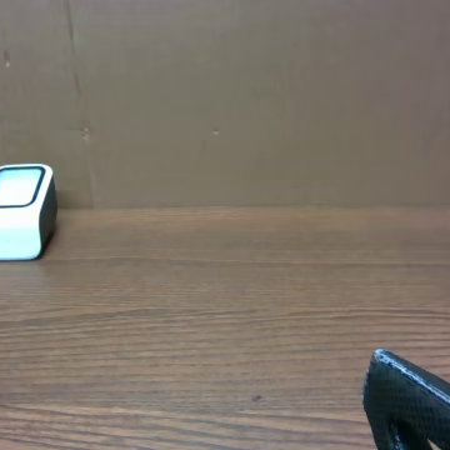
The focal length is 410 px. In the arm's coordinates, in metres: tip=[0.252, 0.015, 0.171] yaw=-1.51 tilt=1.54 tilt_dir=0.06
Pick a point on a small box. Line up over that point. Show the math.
Small box: pixel (13, 214)
Where the gripper would land: below the image
Error right in the image ≈ -0.196 m
Error up in the image ≈ 0.380 m
Image right, in the arm's axes = (cos(yaw), sin(yaw)) = (cos(-1.51), sin(-1.51)) = (0.061, -0.998)
Image up, in the arm's axes = (-sin(yaw), cos(yaw)) = (0.998, 0.061)
Move = error right * image right + error up * image up = -0.196 * (0.061, -0.998) + 0.380 * (0.998, 0.061) = (0.367, 0.219) m
New position = tip + move = (0.252, 0.015) + (0.367, 0.219) = (0.619, 0.234) m
Distance to move = sqrt(0.367^2 + 0.219^2) = 0.427 m
Lined up before moving (within 0.02 m)? 0.427 >= 0.02, so no
